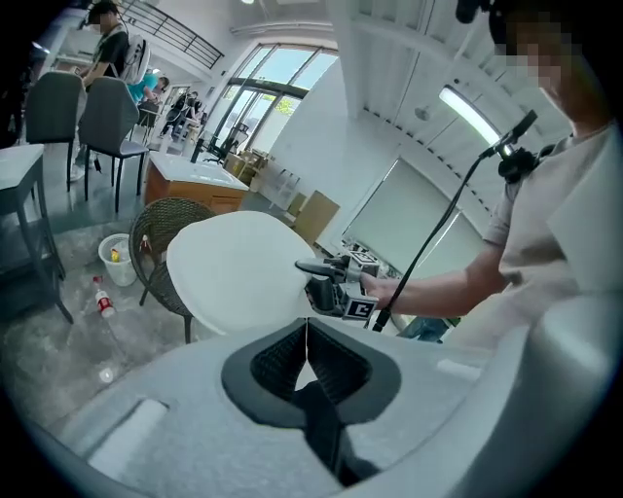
Input: Check which of pixel (x=340, y=137) and pixel (x=302, y=311) is farther from the camera.
Output: pixel (x=340, y=137)
Input: which is nearer, pixel (x=248, y=119) or pixel (x=324, y=220)
Output: pixel (x=324, y=220)
Input: Estimate the camera's range to pixel (x=348, y=143). Report lengths in cm. A rough figure will do. Don't use digits.
Output: two hundred fifty-seven centimetres
Input: Tell me the distance from the viewpoint to pixel (x=231, y=130). Report lengths in cm. A rough figure will do. Don't use digits.
Output: two hundred fifty-six centimetres
Input: Checking: how far is pixel (x=324, y=220) from pixel (x=370, y=230)? Report lengths in cm. A rough figure will do. Don't use digits.
Output: ninety-six centimetres
Input: camera to pixel (x=370, y=230) distance pls
Report lengths in cm. A rough figure will do. Don't use digits.
Output: two hundred eighty-seven centimetres
